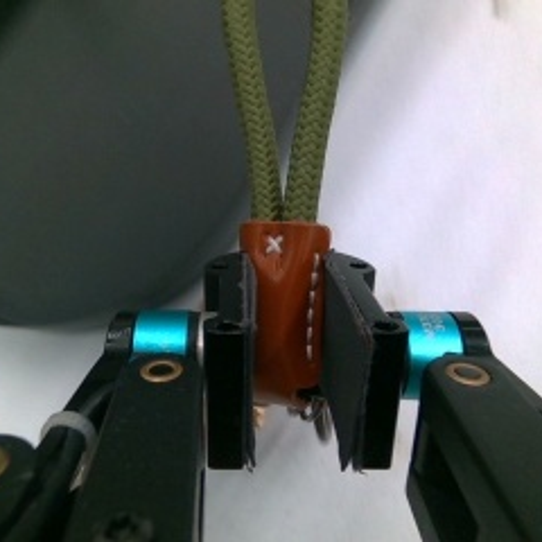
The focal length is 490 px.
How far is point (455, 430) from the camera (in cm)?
6.1
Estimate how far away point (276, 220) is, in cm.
9.5
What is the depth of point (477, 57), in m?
0.195
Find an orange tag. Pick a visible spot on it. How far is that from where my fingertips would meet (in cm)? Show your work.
Where the fingertips would meet: pixel (279, 303), depth ≈ 11.4 cm
Orange tag: pixel (285, 247), depth ≈ 9.3 cm
Forward = object depth - fingertip depth = 9.3 - 11.4 = -2.1 cm
Right of the fingertips ≈ 0.0 cm
Down from the fingertips ≈ -1.2 cm
Distance = √(forward² + right² + down²) = √((-2.1)² + 0.0² + (-1.2)²) = 2.4 cm
